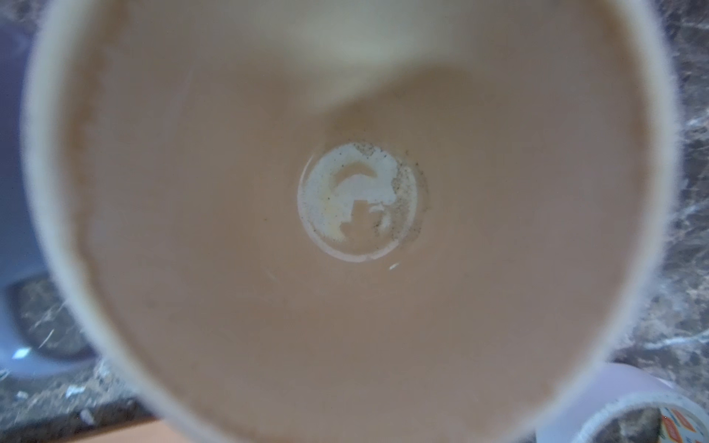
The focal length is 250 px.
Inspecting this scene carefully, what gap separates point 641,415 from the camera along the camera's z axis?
0.496ft

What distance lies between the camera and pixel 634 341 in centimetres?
16.2

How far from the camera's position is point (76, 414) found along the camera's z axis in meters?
0.172

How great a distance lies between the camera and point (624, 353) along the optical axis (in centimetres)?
16.2

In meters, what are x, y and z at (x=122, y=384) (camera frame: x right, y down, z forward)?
(-0.157, 0.104, 0.169)

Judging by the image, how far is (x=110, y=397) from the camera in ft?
0.558

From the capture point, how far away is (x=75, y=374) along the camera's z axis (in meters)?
0.168

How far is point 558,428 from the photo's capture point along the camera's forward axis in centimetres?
15.6

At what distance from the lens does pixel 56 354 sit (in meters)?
0.167

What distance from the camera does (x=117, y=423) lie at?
17.2 centimetres
